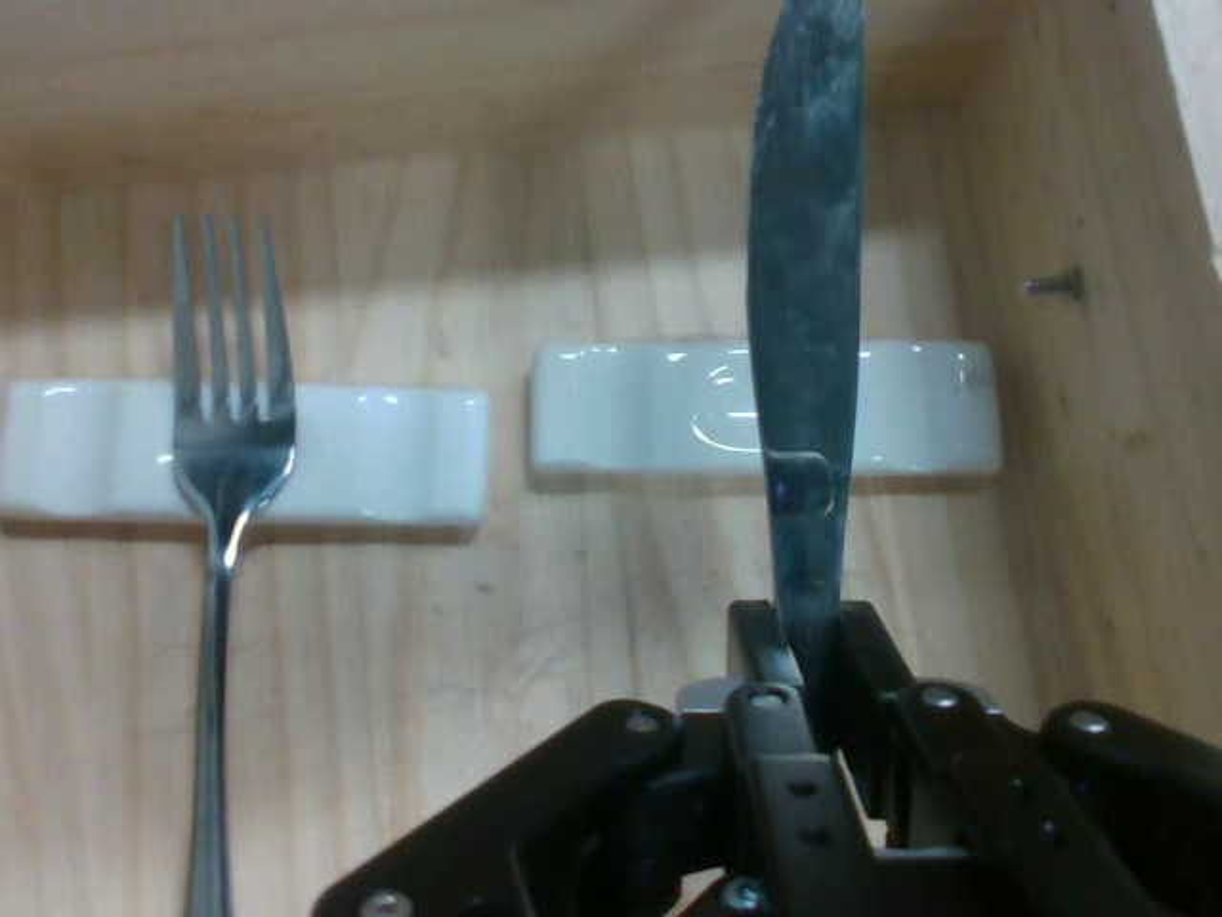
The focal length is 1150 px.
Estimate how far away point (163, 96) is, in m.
0.27
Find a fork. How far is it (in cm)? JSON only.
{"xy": [231, 461], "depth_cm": 27.9}
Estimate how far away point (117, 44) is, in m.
0.25
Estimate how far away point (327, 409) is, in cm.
28.7
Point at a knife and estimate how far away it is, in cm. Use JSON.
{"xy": [802, 325], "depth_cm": 16.7}
